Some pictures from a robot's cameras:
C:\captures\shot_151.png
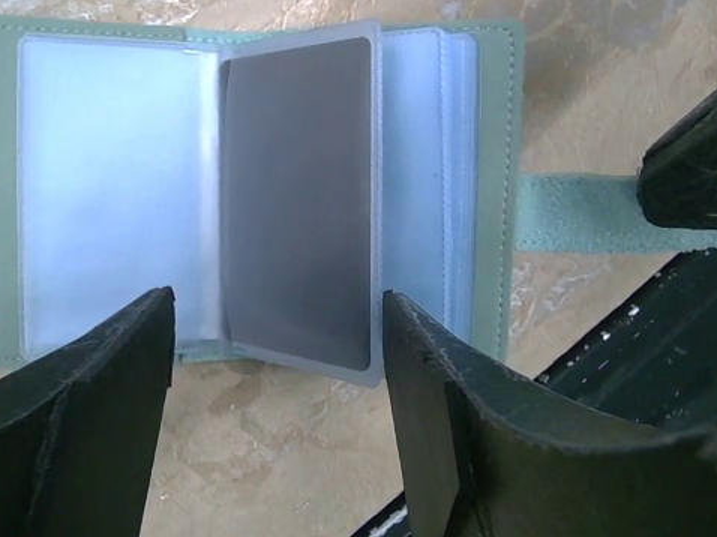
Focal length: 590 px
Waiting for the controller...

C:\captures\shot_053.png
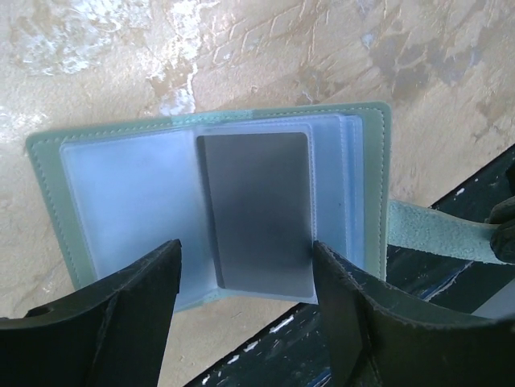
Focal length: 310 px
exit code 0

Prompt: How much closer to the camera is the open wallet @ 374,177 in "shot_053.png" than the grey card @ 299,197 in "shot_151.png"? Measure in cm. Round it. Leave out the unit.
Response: 3

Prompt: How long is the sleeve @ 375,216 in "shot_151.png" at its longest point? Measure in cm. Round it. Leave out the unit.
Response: 9

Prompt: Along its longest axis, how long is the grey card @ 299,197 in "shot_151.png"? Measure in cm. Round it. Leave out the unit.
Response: 9

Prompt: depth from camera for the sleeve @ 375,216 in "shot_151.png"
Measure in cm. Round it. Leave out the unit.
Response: 14

